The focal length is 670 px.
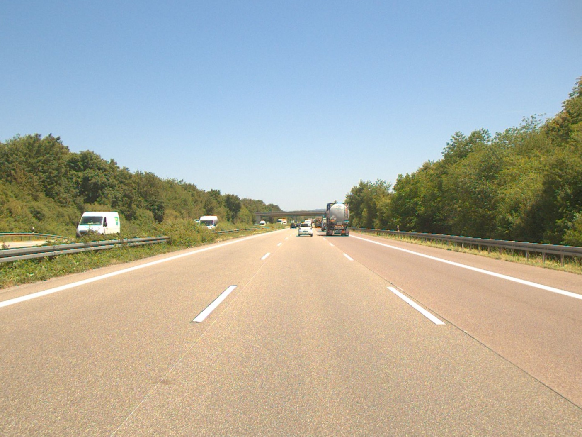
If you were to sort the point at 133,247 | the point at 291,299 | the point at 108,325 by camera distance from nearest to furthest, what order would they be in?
the point at 108,325
the point at 291,299
the point at 133,247

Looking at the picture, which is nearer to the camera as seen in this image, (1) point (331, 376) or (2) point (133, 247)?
(1) point (331, 376)

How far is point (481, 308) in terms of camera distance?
39.3 ft

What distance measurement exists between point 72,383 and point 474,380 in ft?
12.8

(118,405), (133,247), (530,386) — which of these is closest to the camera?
(118,405)

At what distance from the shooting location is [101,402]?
5.73m

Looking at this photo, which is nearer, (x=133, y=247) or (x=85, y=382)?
(x=85, y=382)

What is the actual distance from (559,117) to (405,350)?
5538 cm

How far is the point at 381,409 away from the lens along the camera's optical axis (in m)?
5.54

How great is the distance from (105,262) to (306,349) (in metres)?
17.2

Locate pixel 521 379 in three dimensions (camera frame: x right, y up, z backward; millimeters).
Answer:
(2273, -1510, -6527)

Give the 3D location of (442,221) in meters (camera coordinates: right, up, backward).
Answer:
(17.08, -0.32, -74.63)

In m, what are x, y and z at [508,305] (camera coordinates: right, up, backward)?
(4.14, -1.57, -12.63)

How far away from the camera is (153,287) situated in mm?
15762

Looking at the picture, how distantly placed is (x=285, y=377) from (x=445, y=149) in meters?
75.2

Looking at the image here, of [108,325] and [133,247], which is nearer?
[108,325]

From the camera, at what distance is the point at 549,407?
18.1 feet

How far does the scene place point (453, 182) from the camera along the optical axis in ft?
204

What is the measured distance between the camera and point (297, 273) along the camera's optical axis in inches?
792

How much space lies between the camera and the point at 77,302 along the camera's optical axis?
12961mm

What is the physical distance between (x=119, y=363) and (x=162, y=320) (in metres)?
3.22

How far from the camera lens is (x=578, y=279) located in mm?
18308

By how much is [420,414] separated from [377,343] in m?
3.19
